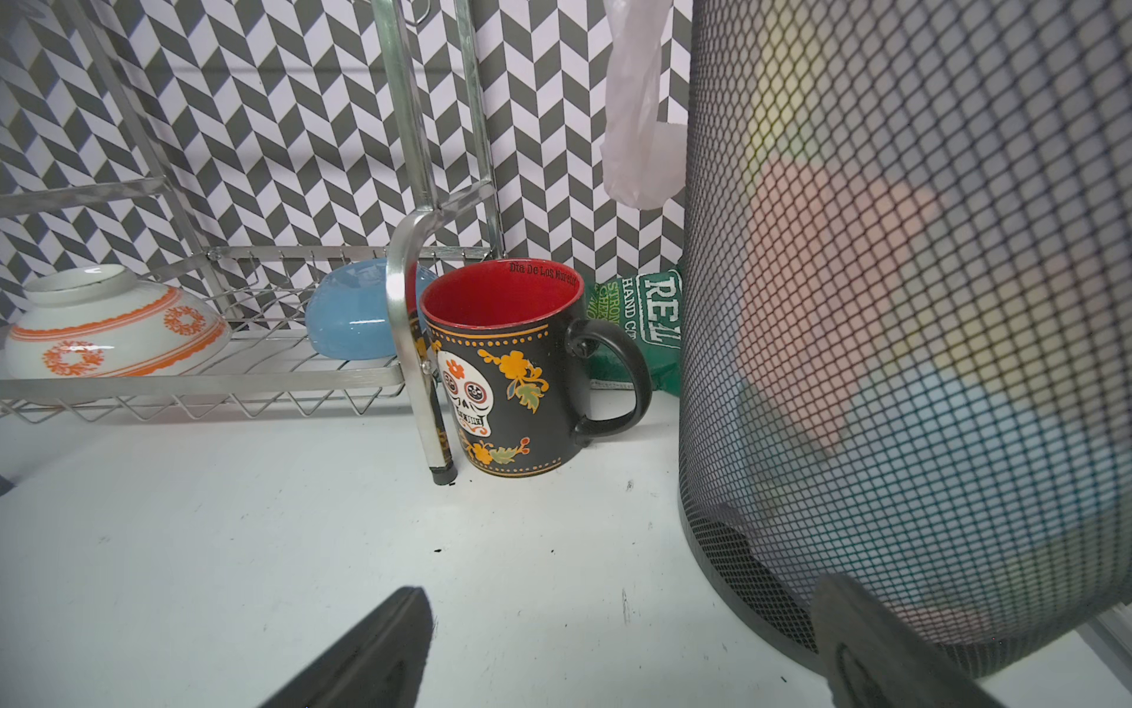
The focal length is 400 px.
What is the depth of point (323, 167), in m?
0.38
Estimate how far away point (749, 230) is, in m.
0.12
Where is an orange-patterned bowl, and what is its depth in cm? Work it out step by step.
Location: (124, 333)
Opposite edges: (116, 265), (118, 376)
Apparent size = √((118 − 116)² + (376 − 265)²) = 111 px
Actual size ≈ 7.0 cm
Distance from the camera = focal length × actual size ÷ apparent size = 400 × 7.0 ÷ 111 = 25.2 cm
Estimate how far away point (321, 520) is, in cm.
24.5
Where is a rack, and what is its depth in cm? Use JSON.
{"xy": [277, 352], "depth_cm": 39.8}
